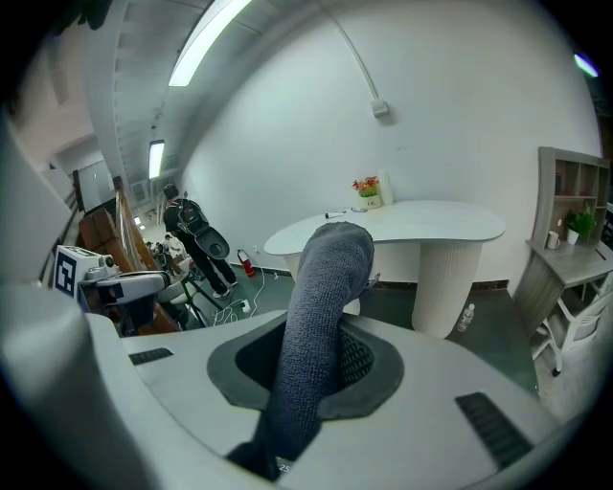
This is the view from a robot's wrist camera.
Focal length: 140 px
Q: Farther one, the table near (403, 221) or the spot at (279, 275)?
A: My answer is the spot at (279, 275).
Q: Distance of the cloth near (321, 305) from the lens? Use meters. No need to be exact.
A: About 0.08 meters.
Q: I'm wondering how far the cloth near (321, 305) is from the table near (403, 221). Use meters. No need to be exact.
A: Somewhere around 0.64 meters.
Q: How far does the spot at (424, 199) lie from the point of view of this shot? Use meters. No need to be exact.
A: Estimated at 0.73 meters.
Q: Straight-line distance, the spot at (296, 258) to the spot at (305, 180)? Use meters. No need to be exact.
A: I'd say 0.69 meters.
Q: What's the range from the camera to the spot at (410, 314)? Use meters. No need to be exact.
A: 0.90 meters.
